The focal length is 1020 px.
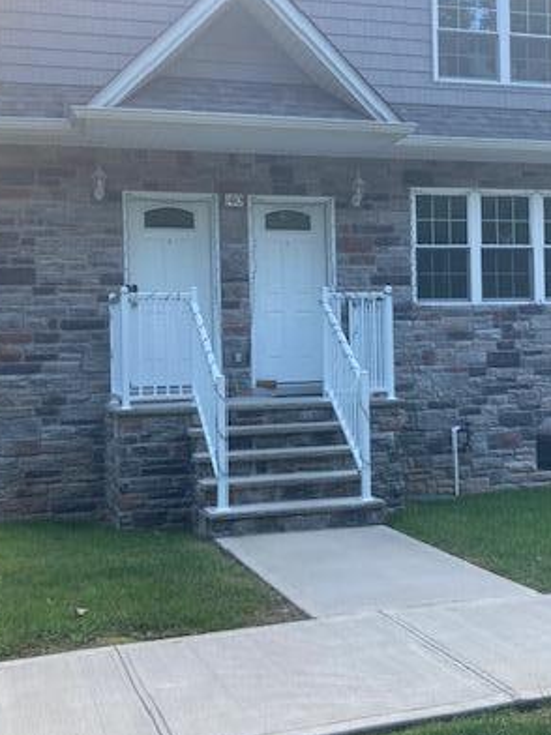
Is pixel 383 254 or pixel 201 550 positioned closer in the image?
pixel 201 550

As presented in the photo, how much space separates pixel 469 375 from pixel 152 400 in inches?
151

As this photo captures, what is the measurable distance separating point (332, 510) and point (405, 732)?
457cm

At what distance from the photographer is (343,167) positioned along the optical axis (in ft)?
36.3

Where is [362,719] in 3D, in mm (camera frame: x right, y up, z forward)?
(378, -1520, 4440)

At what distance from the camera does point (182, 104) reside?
983cm

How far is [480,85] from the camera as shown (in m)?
11.8

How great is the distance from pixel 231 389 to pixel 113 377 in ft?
4.41

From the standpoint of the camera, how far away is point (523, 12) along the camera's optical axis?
12.1m

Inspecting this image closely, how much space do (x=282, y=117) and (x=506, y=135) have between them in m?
2.83

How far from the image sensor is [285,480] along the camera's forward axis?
29.4ft

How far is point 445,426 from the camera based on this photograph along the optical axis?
447 inches

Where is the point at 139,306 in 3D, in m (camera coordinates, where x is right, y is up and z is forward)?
(-1.28, 0.58, 9.67)

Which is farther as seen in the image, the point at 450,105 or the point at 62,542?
the point at 450,105

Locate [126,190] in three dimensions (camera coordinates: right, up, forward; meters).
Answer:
(-1.52, 1.81, 10.39)

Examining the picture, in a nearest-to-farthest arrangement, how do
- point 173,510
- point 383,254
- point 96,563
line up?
point 96,563
point 173,510
point 383,254

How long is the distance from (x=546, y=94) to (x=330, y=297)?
409 cm

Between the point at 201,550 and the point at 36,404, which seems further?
the point at 36,404

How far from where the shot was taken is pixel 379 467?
958cm

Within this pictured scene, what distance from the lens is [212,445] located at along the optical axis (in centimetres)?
890

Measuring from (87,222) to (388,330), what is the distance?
3.22 metres

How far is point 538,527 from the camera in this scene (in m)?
8.83

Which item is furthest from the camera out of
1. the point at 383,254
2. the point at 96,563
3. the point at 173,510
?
the point at 383,254
